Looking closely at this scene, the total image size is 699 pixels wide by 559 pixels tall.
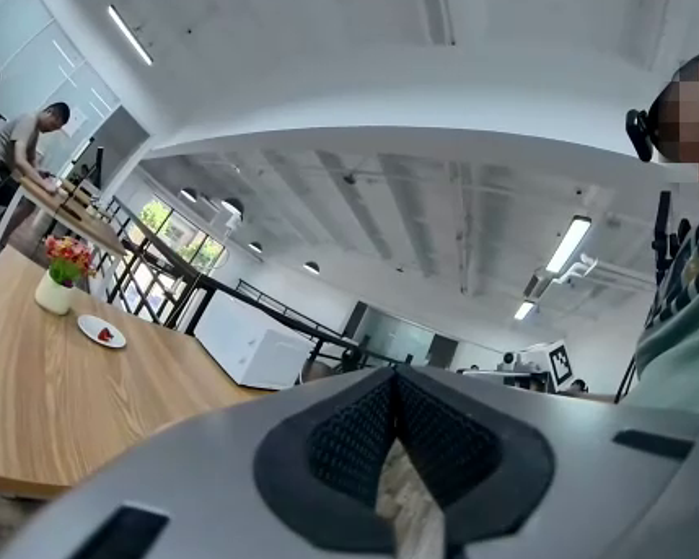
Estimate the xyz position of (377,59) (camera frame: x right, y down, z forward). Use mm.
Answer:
(187, -2003, 1706)

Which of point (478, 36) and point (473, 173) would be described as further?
point (473, 173)

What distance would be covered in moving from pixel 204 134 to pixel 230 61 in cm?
159.4

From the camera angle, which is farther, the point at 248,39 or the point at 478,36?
the point at 248,39

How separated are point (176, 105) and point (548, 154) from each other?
602.5cm

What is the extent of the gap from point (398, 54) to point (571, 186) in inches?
89.04

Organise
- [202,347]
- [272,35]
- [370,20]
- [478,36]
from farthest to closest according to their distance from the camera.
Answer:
[272,35], [370,20], [478,36], [202,347]

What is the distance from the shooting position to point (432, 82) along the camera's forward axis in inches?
48.10

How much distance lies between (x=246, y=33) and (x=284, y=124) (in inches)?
90.23

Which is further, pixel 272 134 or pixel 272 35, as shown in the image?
pixel 272 35

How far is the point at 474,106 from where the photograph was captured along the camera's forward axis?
3.181ft

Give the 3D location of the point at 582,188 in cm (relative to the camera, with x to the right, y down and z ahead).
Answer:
(243.2, -89.1, 176.7)

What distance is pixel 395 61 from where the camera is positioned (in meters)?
1.560

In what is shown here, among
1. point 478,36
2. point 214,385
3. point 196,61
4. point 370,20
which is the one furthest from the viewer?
point 196,61

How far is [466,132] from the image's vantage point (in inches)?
36.57

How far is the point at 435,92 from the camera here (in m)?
1.155

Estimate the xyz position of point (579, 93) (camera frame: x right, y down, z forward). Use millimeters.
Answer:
(1226, -981, 737)

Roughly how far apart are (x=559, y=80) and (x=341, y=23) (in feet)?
7.123

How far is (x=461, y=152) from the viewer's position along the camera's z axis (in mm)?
1043

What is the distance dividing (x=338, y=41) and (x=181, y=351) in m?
3.005

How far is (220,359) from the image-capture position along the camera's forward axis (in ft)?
3.106

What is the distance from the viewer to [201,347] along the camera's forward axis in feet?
3.403

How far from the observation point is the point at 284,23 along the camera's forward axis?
193.7 cm
